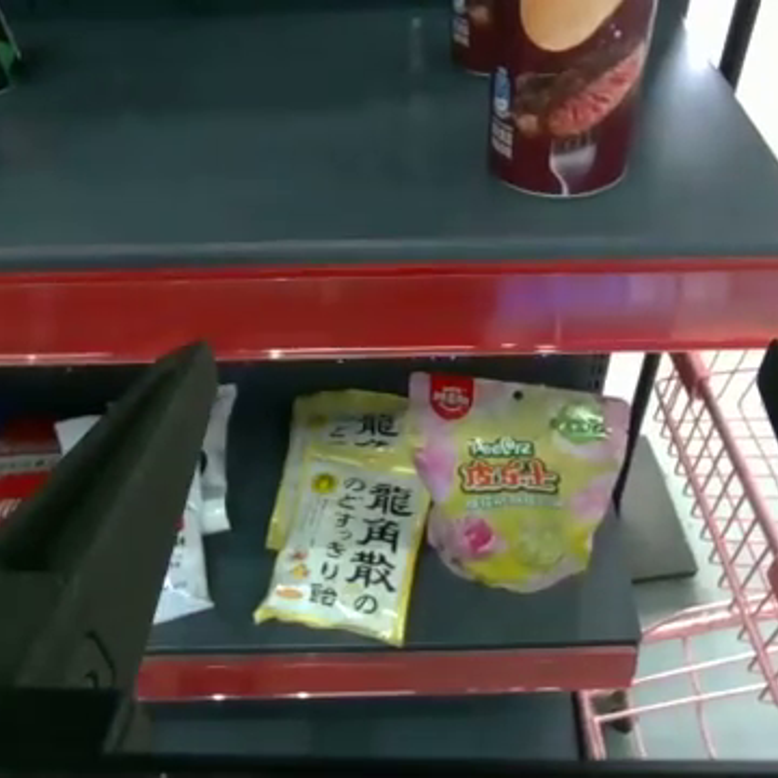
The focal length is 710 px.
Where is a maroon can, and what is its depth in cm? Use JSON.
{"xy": [573, 44], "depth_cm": 26.9}
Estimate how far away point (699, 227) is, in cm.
29.9
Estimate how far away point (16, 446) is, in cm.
74.5
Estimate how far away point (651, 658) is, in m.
1.078
